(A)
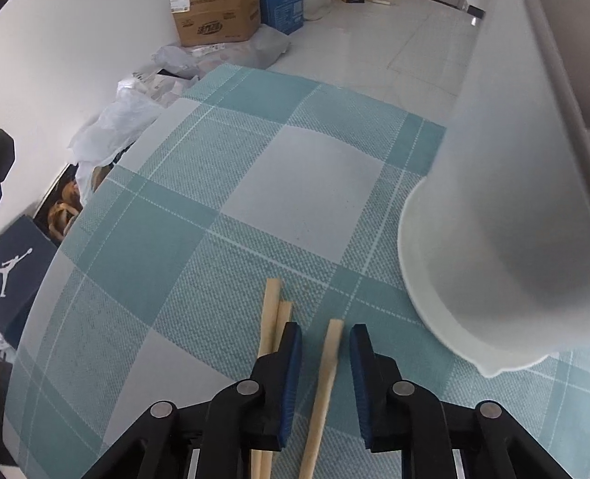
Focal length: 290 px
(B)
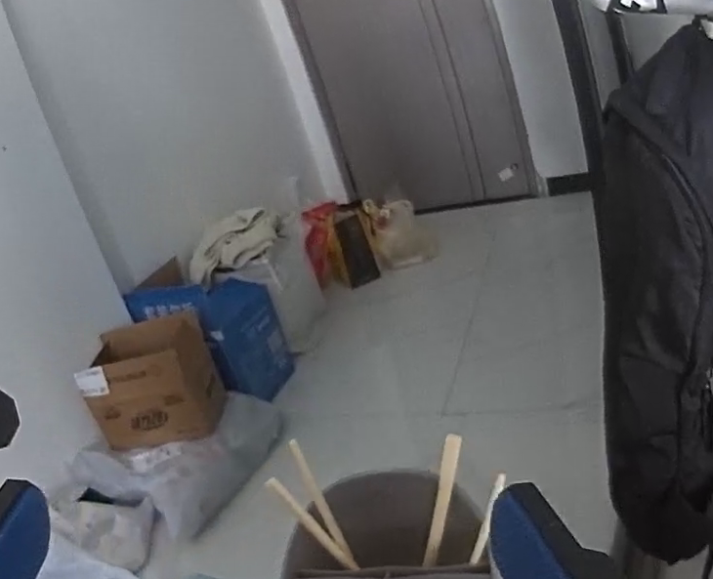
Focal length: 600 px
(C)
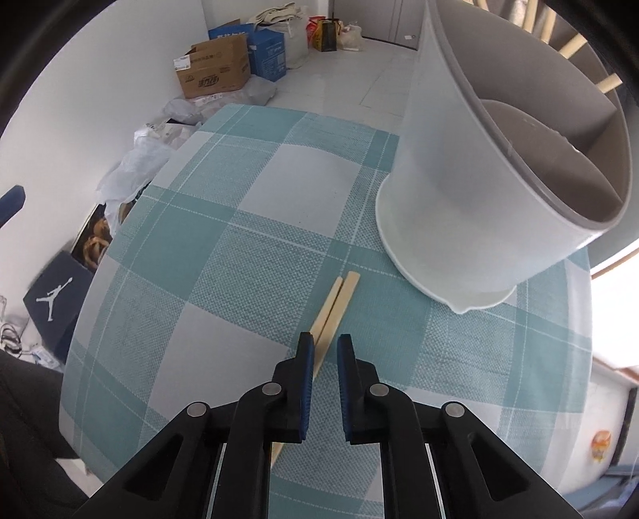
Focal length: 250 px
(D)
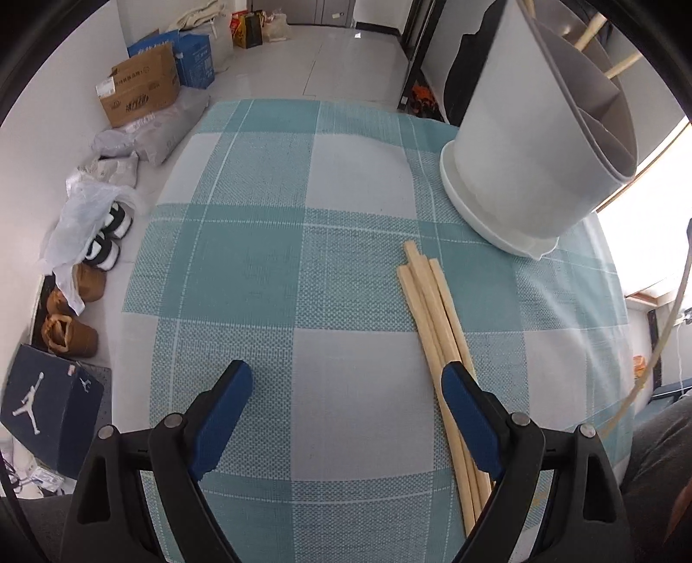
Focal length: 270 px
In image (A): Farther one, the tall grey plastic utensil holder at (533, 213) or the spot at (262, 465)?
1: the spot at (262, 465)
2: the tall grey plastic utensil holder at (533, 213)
1
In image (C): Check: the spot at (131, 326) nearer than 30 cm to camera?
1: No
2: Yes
2
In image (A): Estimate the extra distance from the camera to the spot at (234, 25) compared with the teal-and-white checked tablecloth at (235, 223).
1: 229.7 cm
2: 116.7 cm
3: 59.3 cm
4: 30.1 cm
3
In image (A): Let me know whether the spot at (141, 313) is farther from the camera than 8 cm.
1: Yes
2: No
1
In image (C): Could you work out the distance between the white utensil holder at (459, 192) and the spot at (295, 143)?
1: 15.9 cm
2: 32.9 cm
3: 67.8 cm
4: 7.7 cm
1
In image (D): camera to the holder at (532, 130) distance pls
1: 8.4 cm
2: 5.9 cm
1
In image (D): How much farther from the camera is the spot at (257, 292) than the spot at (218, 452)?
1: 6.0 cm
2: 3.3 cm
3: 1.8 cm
1
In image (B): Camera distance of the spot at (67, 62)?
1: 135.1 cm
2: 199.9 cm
1
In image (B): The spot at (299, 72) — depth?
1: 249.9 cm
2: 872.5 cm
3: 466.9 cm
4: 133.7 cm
1
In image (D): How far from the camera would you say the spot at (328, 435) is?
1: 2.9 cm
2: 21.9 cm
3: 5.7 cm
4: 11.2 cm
4
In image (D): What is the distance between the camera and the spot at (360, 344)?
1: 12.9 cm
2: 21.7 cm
1
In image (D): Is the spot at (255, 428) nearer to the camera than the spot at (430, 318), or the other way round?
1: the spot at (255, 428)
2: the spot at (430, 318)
1
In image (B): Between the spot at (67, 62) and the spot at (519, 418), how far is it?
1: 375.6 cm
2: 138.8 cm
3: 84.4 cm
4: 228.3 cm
2
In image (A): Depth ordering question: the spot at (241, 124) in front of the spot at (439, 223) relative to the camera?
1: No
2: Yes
1
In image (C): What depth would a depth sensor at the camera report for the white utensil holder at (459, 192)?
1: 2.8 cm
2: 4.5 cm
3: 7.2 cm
3
